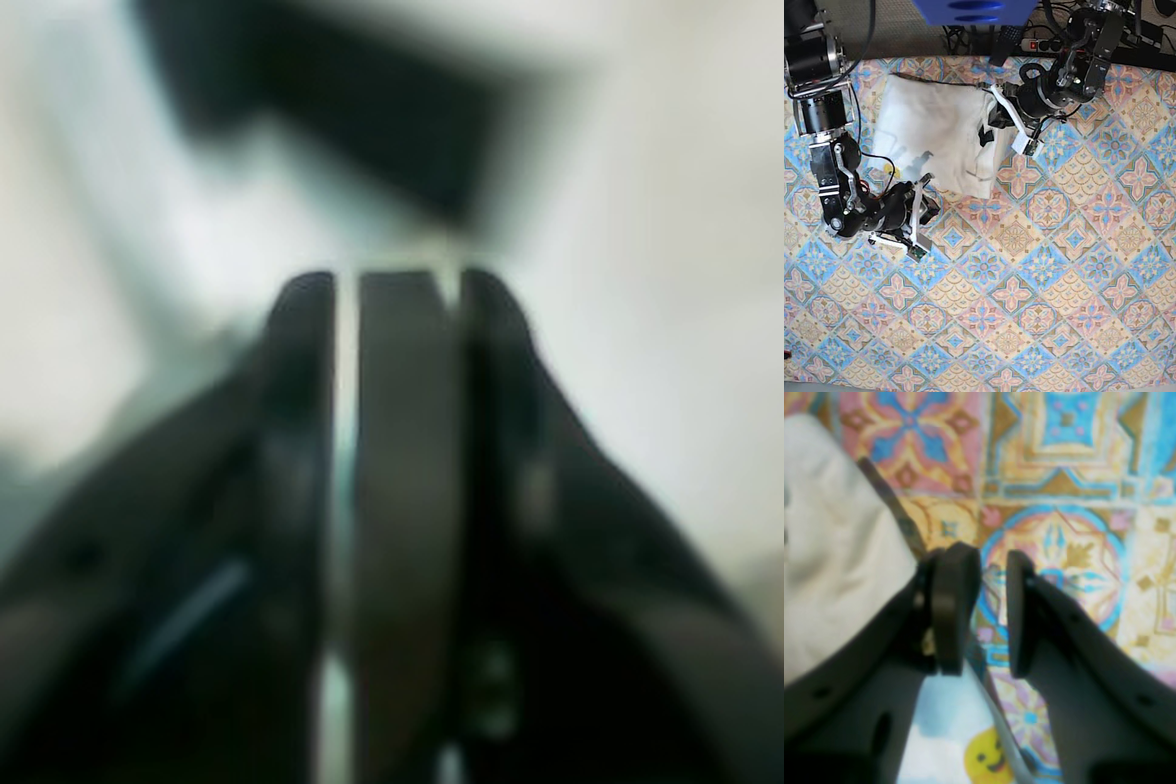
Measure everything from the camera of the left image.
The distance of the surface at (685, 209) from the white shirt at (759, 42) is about 0.033 m.
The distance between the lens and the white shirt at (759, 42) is 0.226 m.
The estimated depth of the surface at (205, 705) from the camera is 0.090 m.
